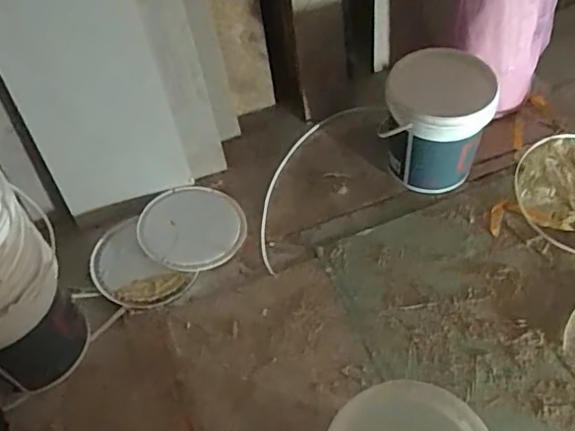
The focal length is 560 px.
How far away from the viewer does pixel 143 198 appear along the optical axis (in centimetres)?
174.8

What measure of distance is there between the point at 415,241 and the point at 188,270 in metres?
0.661

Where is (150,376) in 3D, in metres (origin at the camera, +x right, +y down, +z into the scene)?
(-0.349, 0.411, 1.456)

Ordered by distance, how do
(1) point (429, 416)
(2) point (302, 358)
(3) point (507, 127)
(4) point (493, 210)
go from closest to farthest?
1. (1) point (429, 416)
2. (2) point (302, 358)
3. (4) point (493, 210)
4. (3) point (507, 127)

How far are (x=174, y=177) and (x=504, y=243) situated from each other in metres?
1.009

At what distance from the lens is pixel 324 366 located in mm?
1419

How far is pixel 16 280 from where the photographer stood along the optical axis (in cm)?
114.1

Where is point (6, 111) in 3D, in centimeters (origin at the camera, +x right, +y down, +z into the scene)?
(-74.4, -27.5, 153.0)

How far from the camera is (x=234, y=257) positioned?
5.356ft

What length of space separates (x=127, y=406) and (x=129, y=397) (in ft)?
0.079

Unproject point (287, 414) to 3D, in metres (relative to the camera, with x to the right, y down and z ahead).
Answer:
(0.002, 0.476, 1.350)

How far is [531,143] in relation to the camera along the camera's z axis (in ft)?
6.385

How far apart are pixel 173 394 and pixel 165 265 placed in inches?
14.03

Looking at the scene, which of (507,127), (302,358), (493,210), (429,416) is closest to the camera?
(429,416)

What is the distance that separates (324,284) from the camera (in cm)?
156.5

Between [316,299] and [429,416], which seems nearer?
[429,416]

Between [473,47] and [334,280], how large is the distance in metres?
0.964

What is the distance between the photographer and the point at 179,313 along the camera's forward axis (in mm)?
1534

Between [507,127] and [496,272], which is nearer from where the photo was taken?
[496,272]

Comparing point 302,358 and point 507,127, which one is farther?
point 507,127

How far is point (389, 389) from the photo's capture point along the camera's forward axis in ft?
3.507

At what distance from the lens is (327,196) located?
177.0 centimetres

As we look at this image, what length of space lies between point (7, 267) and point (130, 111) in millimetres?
775
